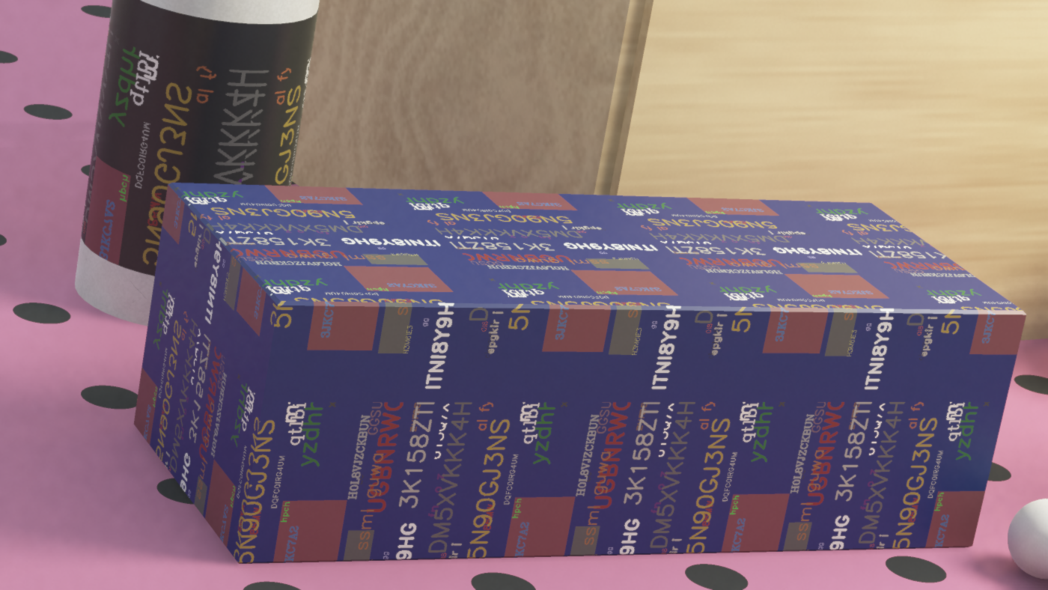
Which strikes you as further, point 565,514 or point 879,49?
point 879,49

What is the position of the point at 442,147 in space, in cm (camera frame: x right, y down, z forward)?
(-2.5, -4.4, 101.5)

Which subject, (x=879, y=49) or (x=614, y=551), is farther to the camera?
(x=879, y=49)

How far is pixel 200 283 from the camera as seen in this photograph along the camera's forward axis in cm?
82.9

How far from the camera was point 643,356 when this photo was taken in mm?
829

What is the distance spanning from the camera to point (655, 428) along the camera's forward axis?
838mm

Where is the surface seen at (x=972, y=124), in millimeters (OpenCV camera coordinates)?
(135, -51, 1017)

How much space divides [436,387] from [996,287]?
294mm

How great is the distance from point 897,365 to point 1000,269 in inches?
7.68

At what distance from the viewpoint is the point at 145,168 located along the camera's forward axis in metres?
0.931

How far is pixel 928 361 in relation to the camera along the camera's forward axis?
86.4cm

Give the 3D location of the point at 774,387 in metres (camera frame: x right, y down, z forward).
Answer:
(0.063, 0.023, 0.848)

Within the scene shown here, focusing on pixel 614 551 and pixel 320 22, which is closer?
pixel 614 551

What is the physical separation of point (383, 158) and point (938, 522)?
0.792 ft

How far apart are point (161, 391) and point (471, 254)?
0.087m

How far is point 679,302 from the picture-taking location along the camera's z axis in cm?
83.1

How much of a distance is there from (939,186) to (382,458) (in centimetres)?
27.3

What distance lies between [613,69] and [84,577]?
239mm

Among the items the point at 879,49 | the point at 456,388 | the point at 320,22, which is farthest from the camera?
the point at 320,22

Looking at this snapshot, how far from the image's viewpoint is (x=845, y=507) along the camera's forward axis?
871 mm

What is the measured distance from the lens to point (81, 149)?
108.4 cm

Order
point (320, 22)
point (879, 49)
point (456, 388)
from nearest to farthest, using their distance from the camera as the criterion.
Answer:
1. point (456, 388)
2. point (879, 49)
3. point (320, 22)

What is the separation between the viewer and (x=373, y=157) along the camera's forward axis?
1048mm
